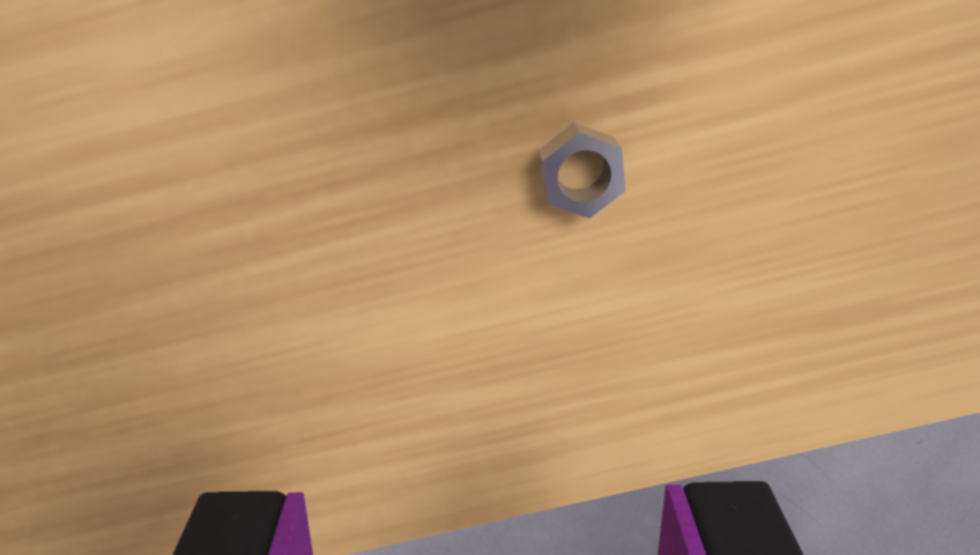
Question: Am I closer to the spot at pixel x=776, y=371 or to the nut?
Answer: the nut

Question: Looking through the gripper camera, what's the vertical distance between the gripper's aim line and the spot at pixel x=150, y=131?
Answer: 0.040 meters up

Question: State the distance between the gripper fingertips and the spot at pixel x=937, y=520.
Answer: 0.164 meters

